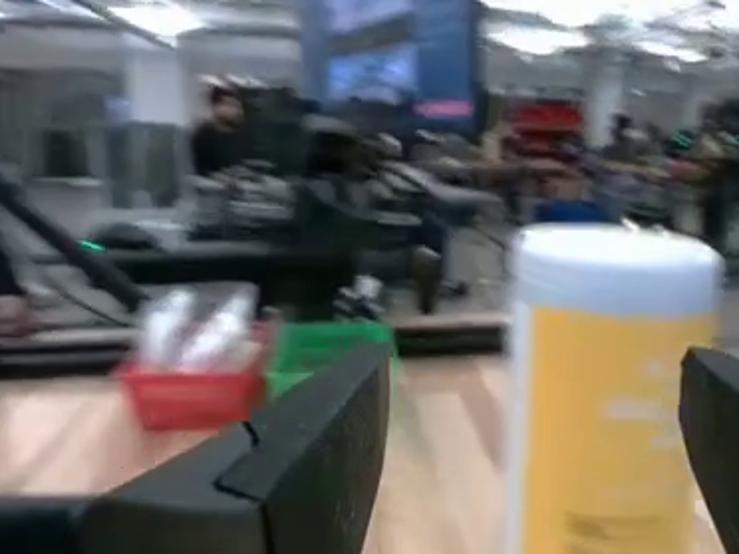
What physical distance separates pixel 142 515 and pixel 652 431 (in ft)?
0.969

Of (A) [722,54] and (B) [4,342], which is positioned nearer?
(B) [4,342]

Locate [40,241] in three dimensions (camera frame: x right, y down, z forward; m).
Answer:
(-0.338, -0.038, 0.735)

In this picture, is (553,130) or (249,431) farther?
(553,130)

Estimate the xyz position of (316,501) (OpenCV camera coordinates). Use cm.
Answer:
(-0.5, 2.5, 7.4)

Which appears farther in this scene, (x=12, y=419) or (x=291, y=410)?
(x=12, y=419)

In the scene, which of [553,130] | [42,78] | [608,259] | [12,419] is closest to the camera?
[608,259]

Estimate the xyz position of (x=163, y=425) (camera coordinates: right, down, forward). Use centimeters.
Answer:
(-17.4, 12.9, 59.7)

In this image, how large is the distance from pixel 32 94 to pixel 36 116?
0.433 ft

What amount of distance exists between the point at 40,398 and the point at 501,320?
19.24 inches

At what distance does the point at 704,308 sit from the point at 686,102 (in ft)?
16.093

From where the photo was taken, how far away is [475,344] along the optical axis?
772 mm

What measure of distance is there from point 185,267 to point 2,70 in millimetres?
4224

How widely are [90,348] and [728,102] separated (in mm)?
4587

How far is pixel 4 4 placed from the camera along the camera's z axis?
4.185 metres

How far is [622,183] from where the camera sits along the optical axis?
414.1cm

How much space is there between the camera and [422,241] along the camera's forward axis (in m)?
0.610

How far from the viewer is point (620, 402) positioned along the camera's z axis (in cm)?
28.9

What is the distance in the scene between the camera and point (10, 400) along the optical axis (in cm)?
65.8

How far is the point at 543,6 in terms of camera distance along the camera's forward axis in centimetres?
437.5

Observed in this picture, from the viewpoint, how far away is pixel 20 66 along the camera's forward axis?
4251 millimetres

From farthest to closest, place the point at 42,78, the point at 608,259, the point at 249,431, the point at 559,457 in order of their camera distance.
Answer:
the point at 42,78
the point at 559,457
the point at 608,259
the point at 249,431

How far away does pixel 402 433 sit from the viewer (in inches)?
22.24
